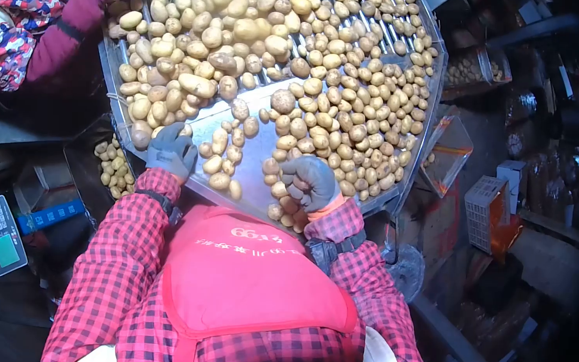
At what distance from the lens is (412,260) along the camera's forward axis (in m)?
1.32

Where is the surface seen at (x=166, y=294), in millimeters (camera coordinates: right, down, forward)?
(-124, 124, 210)

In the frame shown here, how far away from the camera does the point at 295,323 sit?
0.627 ft

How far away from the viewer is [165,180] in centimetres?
44.4

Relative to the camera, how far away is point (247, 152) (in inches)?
23.09

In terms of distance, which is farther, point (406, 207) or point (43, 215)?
point (406, 207)

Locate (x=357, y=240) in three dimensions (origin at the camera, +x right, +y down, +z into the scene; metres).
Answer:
(0.122, 0.104, 0.405)

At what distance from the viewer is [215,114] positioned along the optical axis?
1.823ft

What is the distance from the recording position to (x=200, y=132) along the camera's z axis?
1.812 ft

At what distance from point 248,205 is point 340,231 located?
28.8 cm

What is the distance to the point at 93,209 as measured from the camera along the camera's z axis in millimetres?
632

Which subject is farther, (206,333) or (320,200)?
(320,200)

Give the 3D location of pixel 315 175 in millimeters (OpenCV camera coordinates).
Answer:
(42, -9, 387)

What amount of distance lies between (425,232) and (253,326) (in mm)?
1674

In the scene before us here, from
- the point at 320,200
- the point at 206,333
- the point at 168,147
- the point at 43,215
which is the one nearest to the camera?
the point at 206,333

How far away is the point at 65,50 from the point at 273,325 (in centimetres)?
63.8

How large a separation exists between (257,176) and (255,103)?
0.596 feet

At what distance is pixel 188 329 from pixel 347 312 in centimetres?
17.7

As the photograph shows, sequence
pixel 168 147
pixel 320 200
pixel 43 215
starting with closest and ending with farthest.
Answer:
1. pixel 320 200
2. pixel 168 147
3. pixel 43 215

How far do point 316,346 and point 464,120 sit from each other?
196.4 centimetres

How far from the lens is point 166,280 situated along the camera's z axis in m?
0.23

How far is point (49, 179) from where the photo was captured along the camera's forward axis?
2.132ft

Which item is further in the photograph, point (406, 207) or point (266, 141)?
point (406, 207)
